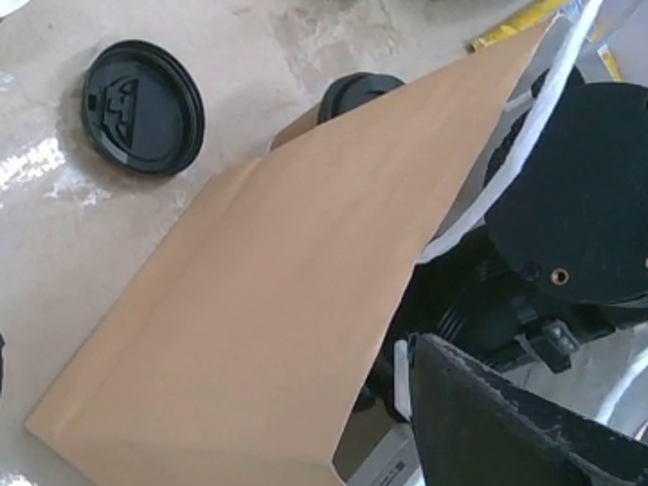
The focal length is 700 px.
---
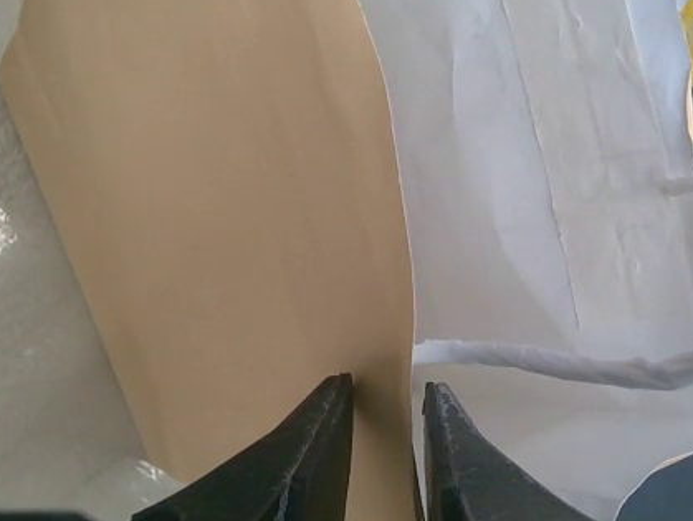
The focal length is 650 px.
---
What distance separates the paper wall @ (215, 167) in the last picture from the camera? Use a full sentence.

By my estimate, the paper wall @ (215, 167) in the last picture is 187 mm from the camera.

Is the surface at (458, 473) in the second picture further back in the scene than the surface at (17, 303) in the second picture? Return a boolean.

false

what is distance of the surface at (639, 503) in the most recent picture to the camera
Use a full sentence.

By my estimate, the surface at (639, 503) in the most recent picture is 528 mm from the camera.

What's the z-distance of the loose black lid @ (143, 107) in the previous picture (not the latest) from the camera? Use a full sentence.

Relative to the camera, the loose black lid @ (143, 107) in the previous picture (not the latest) sits at a depth of 456 mm.

